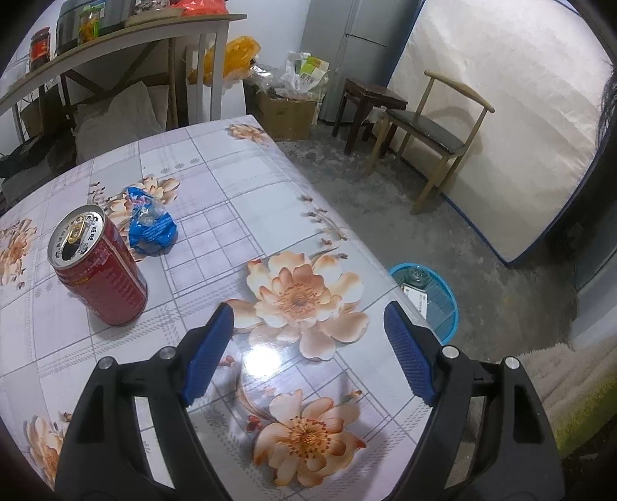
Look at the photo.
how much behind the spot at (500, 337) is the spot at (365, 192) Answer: 43.7cm
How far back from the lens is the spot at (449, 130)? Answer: 119.1cm
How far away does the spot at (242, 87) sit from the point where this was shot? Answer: 127.5cm
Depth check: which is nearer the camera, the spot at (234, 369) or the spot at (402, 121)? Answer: The spot at (234, 369)
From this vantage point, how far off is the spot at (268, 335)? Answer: 18.6cm
